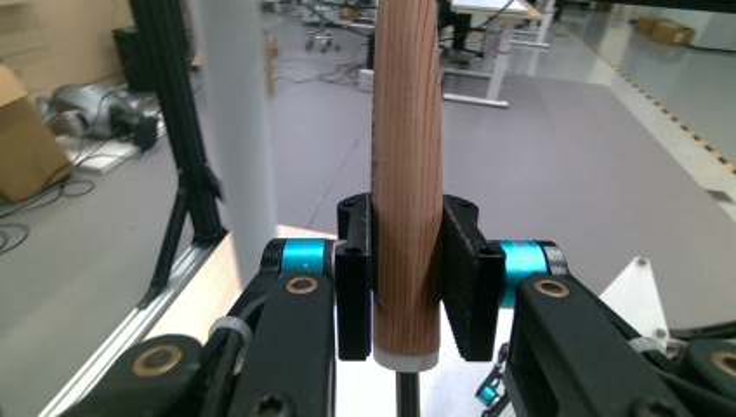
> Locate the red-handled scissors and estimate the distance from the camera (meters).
I can't tell, because I don't see any red-handled scissors.
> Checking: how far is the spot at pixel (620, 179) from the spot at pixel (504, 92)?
about 1.40 m
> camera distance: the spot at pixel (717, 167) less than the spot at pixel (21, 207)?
no
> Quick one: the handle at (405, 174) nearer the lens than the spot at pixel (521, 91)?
yes
